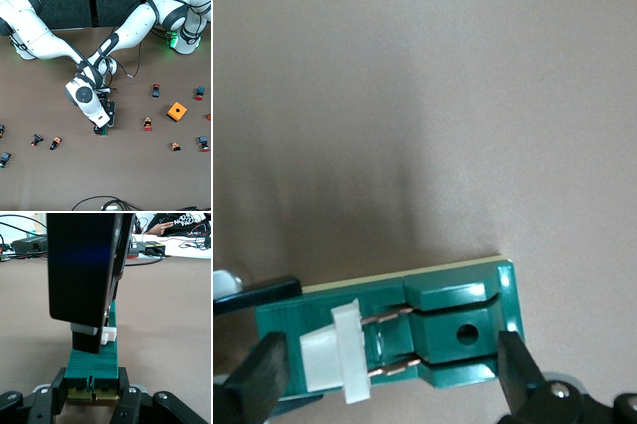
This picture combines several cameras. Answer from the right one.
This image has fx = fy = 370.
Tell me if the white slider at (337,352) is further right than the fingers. No.
